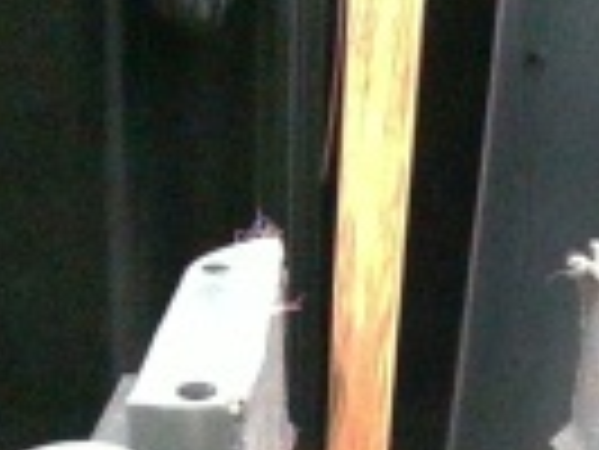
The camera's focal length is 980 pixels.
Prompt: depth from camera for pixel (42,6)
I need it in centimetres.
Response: 119.6 centimetres

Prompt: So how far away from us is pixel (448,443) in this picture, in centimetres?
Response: 163.2 centimetres

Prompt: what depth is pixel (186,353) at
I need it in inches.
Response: 3.2 inches

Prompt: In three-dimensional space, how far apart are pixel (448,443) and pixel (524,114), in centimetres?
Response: 56.1 centimetres

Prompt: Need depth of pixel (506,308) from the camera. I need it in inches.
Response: 64.1 inches

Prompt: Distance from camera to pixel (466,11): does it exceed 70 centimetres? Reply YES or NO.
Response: YES

